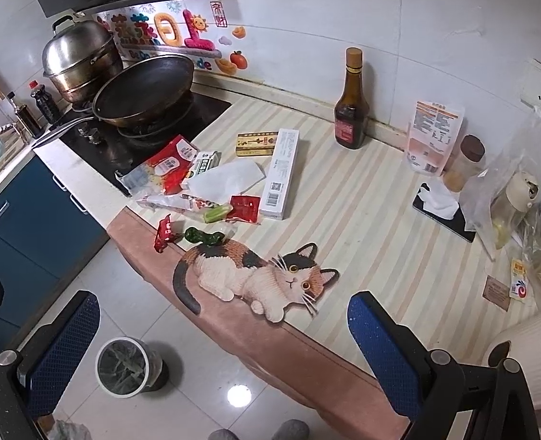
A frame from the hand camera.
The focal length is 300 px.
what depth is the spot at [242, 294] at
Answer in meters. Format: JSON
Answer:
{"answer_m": 0.507}
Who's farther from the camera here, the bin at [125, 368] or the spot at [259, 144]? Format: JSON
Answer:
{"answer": "bin at [125, 368]"}
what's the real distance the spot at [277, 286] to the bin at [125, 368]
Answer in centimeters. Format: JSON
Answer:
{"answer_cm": 92.8}
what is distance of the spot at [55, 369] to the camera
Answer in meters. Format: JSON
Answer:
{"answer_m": 0.066}
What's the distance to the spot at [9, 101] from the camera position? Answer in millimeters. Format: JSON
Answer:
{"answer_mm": 745}
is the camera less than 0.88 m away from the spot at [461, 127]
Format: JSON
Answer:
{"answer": true}
